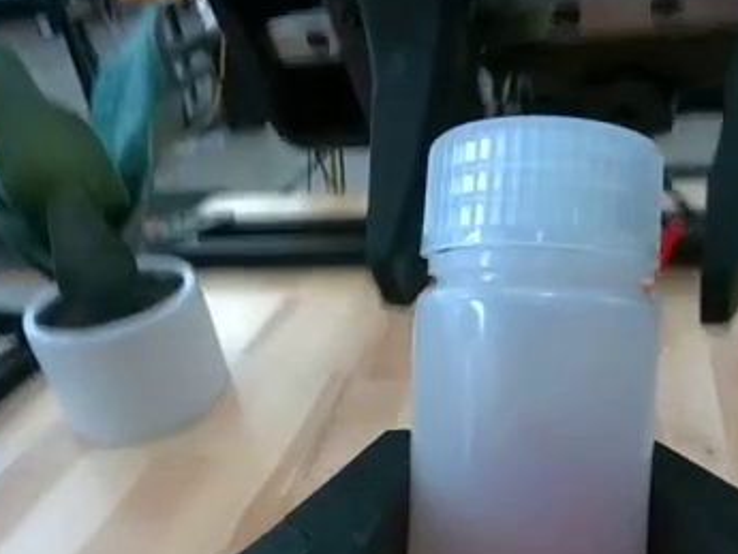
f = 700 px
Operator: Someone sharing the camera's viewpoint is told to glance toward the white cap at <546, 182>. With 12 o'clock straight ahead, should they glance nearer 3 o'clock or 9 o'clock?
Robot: 3 o'clock
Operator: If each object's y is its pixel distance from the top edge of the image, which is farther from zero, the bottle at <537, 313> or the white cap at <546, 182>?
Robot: the bottle
